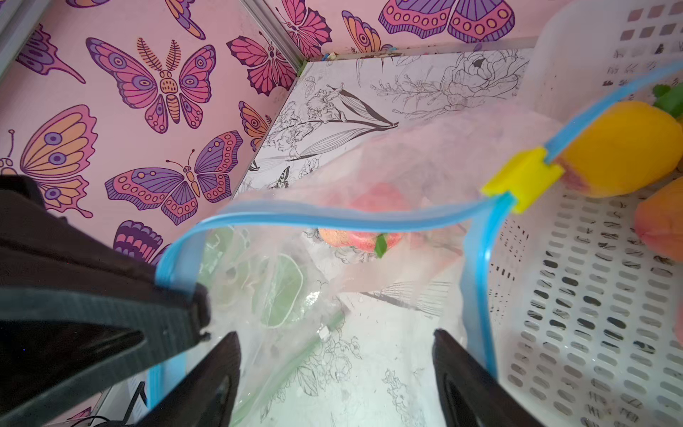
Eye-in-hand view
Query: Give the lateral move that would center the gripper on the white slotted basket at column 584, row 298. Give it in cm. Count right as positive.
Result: 21.7
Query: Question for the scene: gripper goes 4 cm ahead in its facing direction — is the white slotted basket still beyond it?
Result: yep
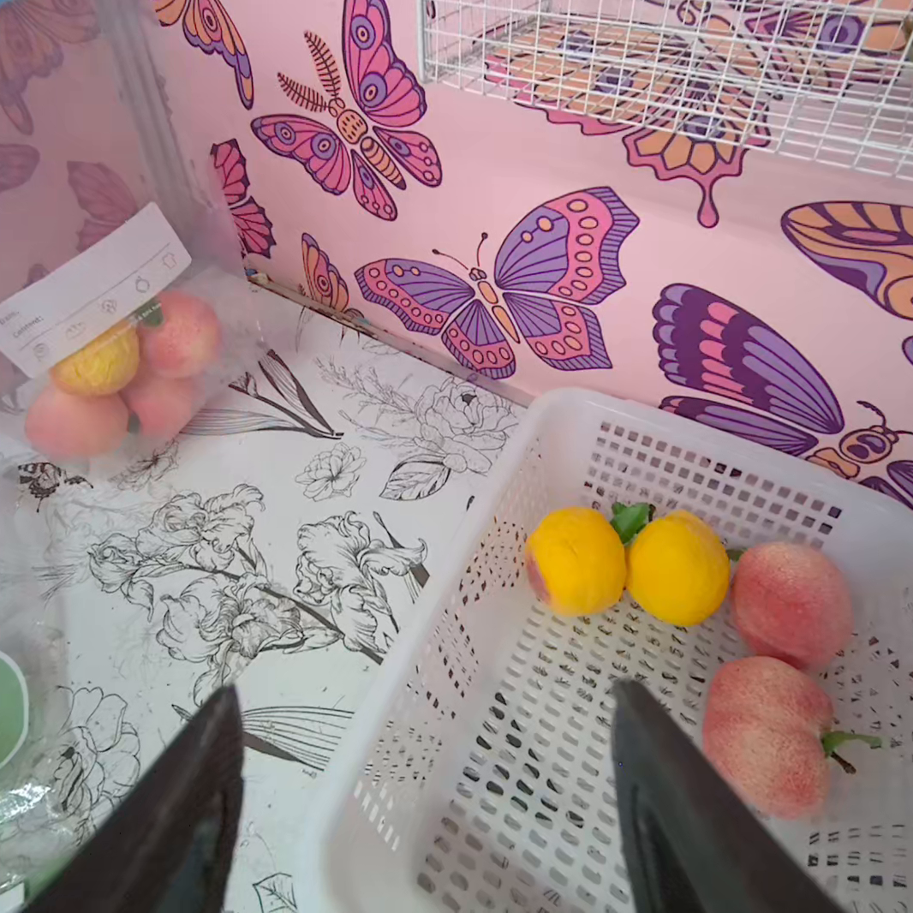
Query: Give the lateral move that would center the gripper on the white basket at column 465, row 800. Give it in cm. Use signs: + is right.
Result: 2.3
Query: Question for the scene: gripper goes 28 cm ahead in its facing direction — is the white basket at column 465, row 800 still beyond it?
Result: nope
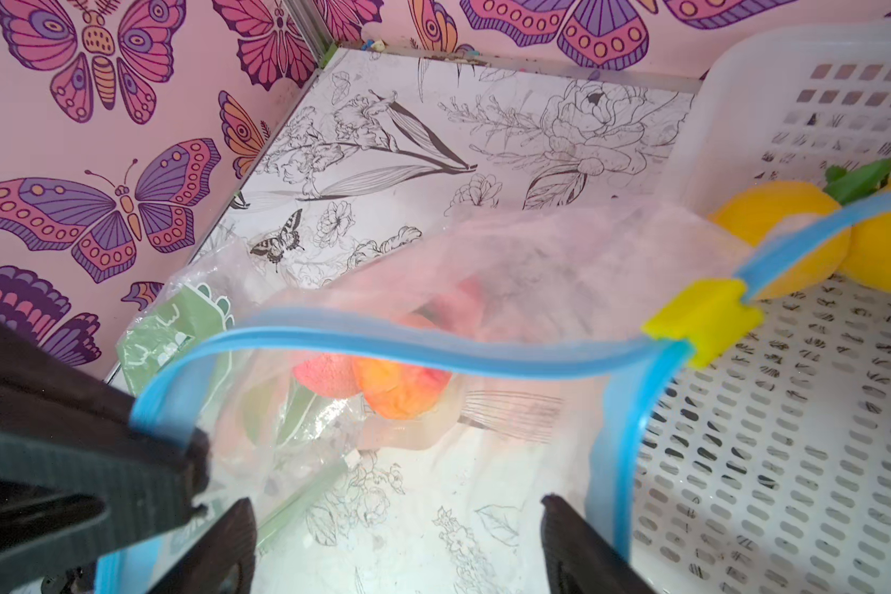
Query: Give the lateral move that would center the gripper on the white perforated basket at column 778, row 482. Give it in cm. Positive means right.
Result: 24.0
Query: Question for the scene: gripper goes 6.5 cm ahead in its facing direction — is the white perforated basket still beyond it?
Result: yep
